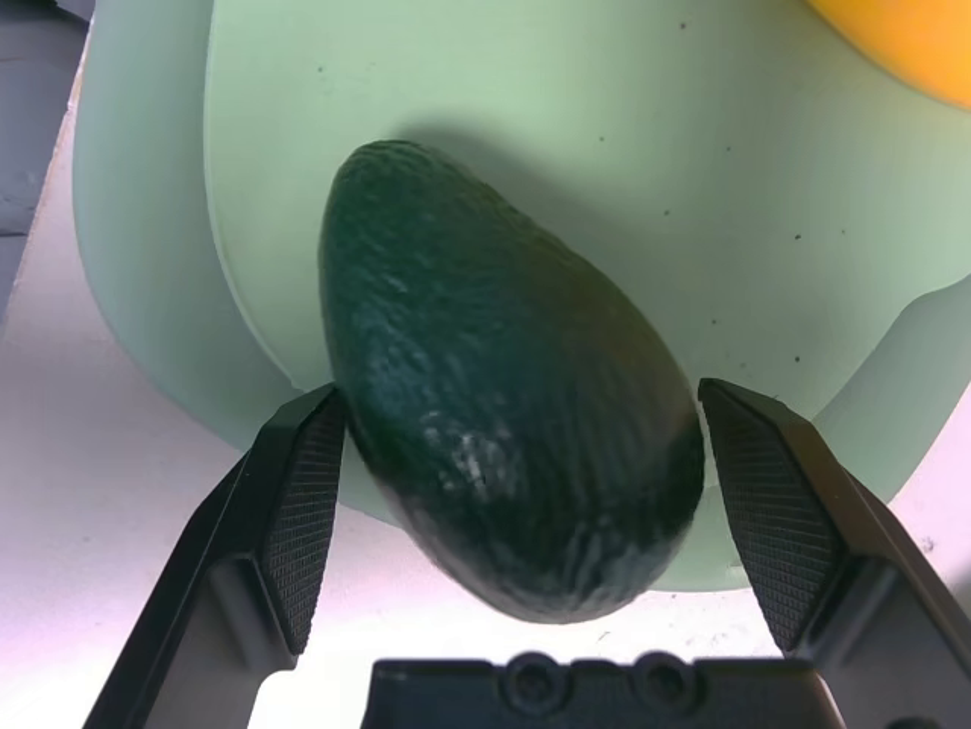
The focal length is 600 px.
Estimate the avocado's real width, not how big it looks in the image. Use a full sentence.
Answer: The avocado measures 0.05 meters across.
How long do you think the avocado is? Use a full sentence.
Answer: The longest measurement of the avocado is around 0.09 meters.
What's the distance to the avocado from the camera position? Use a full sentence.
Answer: The range from the camera to the avocado is 0.09 meters.
